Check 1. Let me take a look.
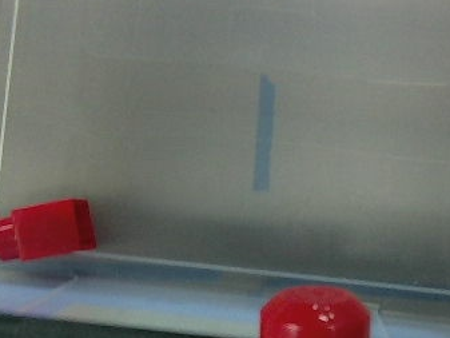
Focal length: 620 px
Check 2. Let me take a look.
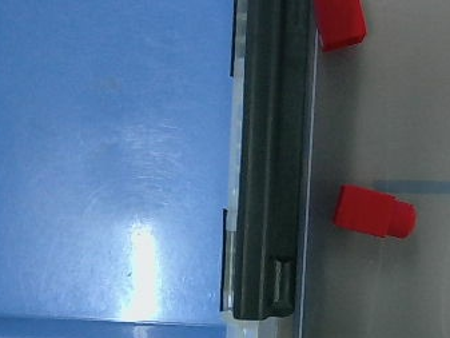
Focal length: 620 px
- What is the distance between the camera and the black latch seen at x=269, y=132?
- 31.3 centimetres
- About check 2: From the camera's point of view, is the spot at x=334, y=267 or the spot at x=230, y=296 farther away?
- the spot at x=334, y=267
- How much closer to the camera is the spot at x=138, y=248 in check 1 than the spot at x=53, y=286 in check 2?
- 9.9 centimetres
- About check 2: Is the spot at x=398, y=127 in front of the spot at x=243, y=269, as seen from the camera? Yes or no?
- no
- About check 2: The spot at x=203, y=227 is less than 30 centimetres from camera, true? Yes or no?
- no
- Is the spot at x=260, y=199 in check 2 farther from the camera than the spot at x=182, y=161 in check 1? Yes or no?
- no
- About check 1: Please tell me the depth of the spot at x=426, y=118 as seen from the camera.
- 38.5 centimetres
